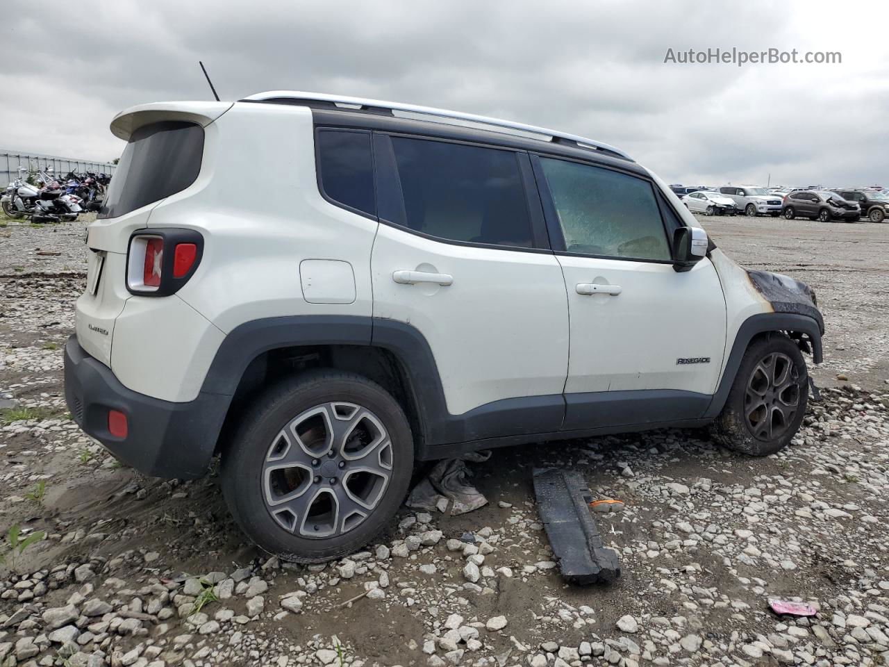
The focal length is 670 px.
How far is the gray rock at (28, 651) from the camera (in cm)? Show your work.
Opposite edges: (14, 656), (38, 646)
Real size ≈ 9.1 cm
Apparent size = √((38 - 14)² + (656 - 646)²) = 26 px
Distance from the camera = focal length · real size / apparent size = 670 · 9.1 / 26 = 234.5 cm
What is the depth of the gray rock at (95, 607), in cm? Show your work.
Opposite edges: (81, 611), (112, 608)
Real size ≈ 12.1 cm
Apparent size = √((112 - 81)² + (611 - 608)²) = 31 px
Distance from the camera = focal length · real size / apparent size = 670 · 12.1 / 31 = 261.5 cm
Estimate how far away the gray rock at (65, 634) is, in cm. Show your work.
Opposite edges: (48, 640), (78, 630)
Real size ≈ 11.3 cm
Apparent size = √((78 - 48)² + (640 - 630)²) = 32 px
Distance from the camera = focal length · real size / apparent size = 670 · 11.3 / 32 = 236.6 cm
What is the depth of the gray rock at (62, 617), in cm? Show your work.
Opposite edges: (42, 618), (79, 611)
Real size ≈ 14.1 cm
Apparent size = √((79 - 42)² + (618 - 611)²) = 38 px
Distance from the camera = focal length · real size / apparent size = 670 · 14.1 / 38 = 248.6 cm
